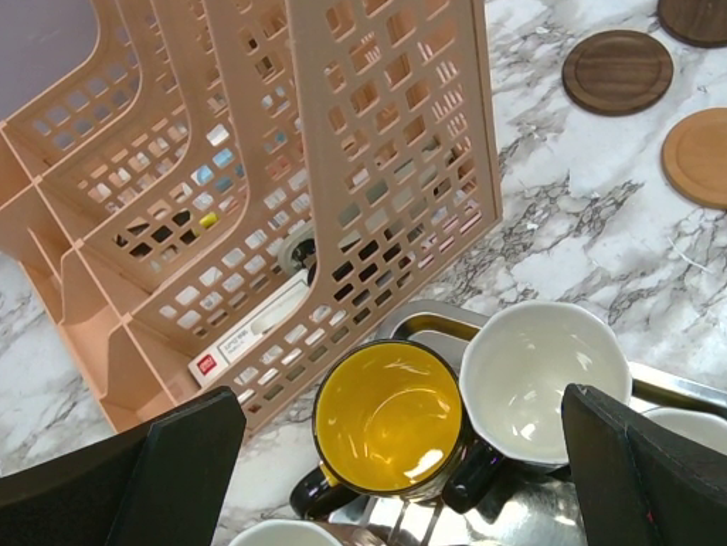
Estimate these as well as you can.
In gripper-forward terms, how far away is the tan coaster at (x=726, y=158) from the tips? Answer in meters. 0.285 m
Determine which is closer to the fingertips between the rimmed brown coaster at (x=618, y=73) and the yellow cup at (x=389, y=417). The yellow cup
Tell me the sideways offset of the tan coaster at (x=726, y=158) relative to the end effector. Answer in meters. Right by 0.237 m
